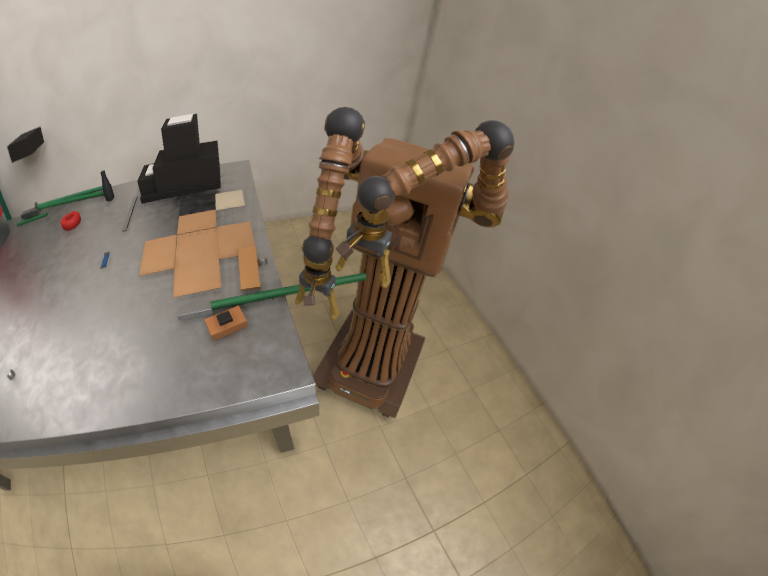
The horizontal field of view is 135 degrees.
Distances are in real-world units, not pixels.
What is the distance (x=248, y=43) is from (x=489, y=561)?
3.185 m

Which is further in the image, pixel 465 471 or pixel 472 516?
pixel 465 471

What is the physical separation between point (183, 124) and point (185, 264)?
70.7cm

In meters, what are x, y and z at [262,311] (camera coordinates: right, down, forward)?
(-0.387, 0.075, 0.991)

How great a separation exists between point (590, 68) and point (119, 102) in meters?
2.691

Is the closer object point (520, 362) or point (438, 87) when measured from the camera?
point (520, 362)

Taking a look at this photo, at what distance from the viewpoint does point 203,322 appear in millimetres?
915

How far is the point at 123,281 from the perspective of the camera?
0.953 m

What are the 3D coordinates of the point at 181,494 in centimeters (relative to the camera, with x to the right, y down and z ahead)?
(-93.8, 95.7, 109.5)

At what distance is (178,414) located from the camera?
696 millimetres

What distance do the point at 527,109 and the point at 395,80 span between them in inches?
45.84

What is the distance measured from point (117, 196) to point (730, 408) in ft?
10.207

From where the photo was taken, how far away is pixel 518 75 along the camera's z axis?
1441mm

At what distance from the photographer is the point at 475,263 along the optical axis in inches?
86.01

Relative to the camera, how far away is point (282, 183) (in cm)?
242.6

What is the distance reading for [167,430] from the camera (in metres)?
0.706

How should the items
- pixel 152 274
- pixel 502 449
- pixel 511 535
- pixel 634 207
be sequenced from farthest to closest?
pixel 502 449, pixel 511 535, pixel 634 207, pixel 152 274

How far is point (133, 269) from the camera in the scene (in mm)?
1002

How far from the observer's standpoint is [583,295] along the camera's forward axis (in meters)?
1.441

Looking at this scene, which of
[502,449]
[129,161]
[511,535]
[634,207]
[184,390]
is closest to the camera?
[184,390]

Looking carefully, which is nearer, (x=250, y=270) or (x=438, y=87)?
(x=250, y=270)

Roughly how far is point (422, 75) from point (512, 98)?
0.986 meters

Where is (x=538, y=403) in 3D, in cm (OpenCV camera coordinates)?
(95.7, 71.5, 178.2)
